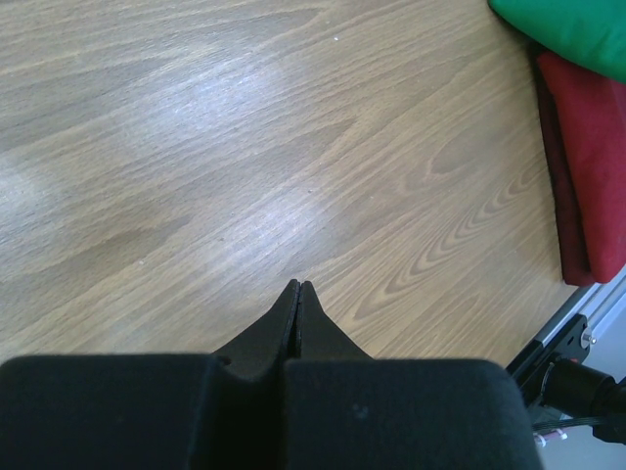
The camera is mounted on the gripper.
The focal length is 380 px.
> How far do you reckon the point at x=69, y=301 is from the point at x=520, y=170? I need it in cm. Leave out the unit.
40.1
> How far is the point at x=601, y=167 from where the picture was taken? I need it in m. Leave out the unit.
0.372
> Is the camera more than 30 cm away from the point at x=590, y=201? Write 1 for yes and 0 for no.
1
